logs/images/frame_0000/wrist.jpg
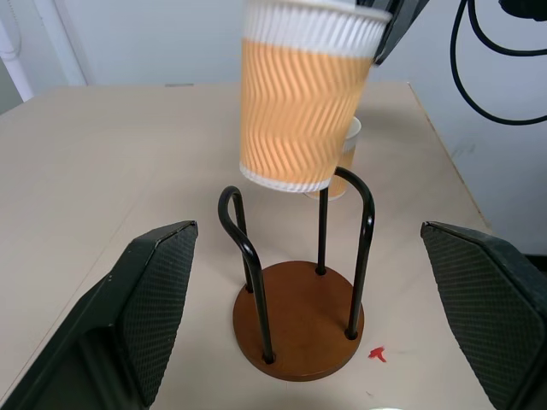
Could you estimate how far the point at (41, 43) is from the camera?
82.9 cm.
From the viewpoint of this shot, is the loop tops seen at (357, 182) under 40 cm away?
Yes.
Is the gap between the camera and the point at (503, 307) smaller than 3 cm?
No.
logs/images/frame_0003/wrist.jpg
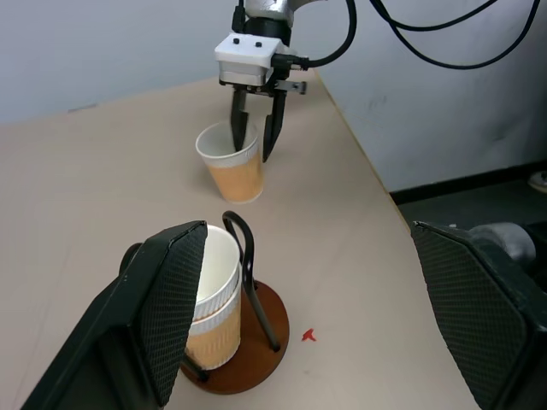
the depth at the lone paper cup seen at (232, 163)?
36.5 cm.
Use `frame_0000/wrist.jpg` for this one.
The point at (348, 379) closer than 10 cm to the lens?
No.
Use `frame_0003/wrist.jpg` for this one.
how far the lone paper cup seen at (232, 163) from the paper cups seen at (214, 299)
19.2 cm.
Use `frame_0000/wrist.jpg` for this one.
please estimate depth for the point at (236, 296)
29.0 cm.
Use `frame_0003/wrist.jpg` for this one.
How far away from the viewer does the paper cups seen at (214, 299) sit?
20.3 cm.
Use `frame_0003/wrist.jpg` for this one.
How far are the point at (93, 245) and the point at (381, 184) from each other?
35.8 cm.
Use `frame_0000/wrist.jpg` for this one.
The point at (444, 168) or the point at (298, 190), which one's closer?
The point at (298, 190).
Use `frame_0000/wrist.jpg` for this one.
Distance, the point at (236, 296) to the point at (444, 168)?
31.1 cm.
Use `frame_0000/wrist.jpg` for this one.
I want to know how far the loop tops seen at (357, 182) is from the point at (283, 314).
12.3 cm.
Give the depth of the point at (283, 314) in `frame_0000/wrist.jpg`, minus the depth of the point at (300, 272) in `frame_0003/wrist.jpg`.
-7.5 cm.
